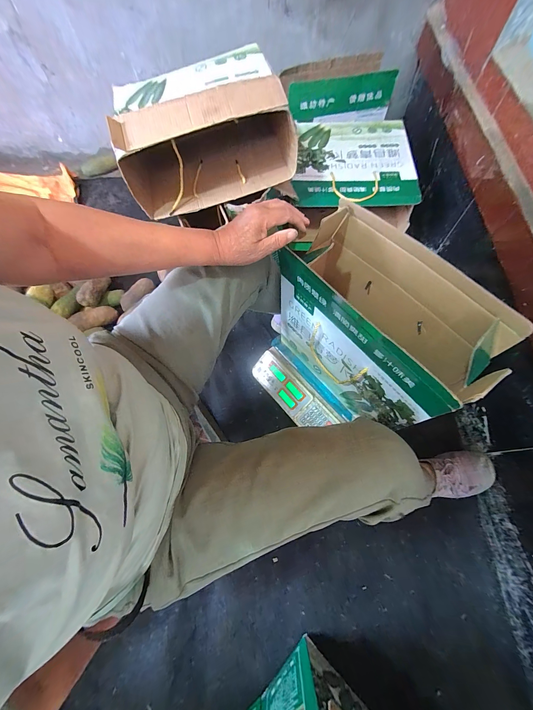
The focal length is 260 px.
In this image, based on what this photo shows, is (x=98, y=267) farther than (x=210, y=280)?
No

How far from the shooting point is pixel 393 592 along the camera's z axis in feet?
1.833

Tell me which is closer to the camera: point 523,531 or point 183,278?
point 183,278

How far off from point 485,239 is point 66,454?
2.937 feet

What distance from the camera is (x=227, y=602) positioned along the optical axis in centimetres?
57.4

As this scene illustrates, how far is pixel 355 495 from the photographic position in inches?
10.80

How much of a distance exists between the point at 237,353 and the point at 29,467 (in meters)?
0.670

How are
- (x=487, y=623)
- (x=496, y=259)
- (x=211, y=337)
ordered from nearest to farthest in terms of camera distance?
(x=211, y=337) < (x=487, y=623) < (x=496, y=259)

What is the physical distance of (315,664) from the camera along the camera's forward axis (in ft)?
1.507

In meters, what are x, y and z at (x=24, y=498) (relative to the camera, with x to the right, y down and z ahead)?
(-0.153, 0.091, 0.163)

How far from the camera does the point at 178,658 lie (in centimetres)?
53.0

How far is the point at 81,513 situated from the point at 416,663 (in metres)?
0.752

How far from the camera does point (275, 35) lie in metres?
0.883

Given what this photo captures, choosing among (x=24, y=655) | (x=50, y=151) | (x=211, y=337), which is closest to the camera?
(x=24, y=655)

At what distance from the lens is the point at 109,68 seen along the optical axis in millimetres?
946

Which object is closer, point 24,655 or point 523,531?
point 24,655

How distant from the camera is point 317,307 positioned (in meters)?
0.460

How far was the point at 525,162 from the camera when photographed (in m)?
0.510

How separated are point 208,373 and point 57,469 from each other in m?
0.326

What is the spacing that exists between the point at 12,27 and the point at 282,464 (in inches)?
59.16

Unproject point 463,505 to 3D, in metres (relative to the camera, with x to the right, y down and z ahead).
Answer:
(0.453, 0.347, 0.591)

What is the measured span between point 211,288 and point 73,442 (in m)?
0.274

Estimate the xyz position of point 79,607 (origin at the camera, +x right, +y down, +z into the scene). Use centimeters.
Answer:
(-13.4, 18.2, 18.3)
